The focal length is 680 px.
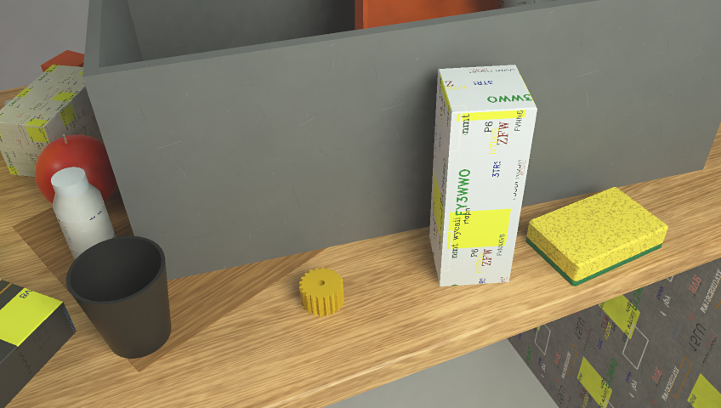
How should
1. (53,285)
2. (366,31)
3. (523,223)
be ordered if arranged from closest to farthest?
(366,31)
(53,285)
(523,223)

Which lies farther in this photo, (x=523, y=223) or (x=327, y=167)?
(x=523, y=223)

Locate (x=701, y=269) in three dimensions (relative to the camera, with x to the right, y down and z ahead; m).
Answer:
(0.527, 0.102, 1.045)

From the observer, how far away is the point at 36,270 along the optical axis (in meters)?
0.657

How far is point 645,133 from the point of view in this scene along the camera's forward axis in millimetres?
690

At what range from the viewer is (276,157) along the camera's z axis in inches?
23.09

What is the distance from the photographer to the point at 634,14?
1.949 ft

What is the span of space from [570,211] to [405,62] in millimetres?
231

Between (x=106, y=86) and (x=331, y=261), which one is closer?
(x=106, y=86)

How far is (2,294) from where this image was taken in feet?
1.898

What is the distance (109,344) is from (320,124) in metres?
0.255

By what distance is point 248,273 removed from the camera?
0.645 metres

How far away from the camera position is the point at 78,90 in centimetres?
77.8

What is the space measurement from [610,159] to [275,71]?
371 mm

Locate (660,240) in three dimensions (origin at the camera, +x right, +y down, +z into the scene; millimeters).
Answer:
(287, 35, 647)

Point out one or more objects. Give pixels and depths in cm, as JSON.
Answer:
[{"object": "cup", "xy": [119, 279], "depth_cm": 58.4}, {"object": "gear", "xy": [321, 291], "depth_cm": 59.3}, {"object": "box", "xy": [45, 117], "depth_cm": 73.4}]

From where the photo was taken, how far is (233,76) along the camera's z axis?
52.8 cm
